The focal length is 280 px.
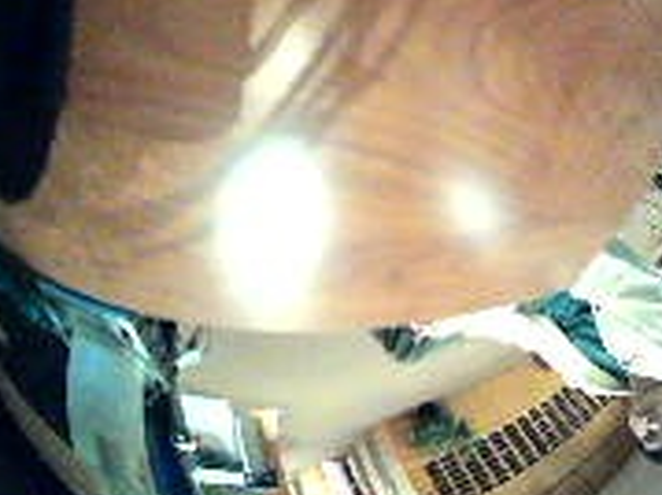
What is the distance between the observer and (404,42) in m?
0.072

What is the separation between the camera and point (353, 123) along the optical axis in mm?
93

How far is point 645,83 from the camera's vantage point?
0.260 feet

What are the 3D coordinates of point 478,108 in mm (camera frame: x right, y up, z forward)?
(58, 55, 91)

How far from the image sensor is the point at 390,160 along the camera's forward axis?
0.348 feet

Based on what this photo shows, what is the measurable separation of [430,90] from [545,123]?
0.072m

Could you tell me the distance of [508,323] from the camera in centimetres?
69.8

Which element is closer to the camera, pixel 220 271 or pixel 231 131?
pixel 231 131

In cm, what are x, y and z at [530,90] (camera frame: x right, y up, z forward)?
(8.5, 6.6, 8.5)

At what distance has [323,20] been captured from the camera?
2.63 inches

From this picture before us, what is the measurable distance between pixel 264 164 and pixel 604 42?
0.174 meters

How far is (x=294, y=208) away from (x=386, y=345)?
93.8cm

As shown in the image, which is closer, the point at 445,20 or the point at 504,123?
the point at 445,20

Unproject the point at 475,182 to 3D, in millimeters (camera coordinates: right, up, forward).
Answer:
(69, 29, 121)

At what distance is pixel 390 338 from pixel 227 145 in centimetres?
94.8

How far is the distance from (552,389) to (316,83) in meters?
5.853

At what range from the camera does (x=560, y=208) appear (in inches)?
5.99

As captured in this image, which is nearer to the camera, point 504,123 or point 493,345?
point 504,123

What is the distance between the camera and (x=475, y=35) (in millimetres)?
69

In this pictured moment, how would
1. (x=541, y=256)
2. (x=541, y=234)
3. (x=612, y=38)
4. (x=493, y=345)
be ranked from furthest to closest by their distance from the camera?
(x=493, y=345) > (x=541, y=256) > (x=541, y=234) > (x=612, y=38)

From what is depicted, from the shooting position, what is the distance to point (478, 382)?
14.111 feet

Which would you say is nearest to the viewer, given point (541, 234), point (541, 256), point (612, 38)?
point (612, 38)
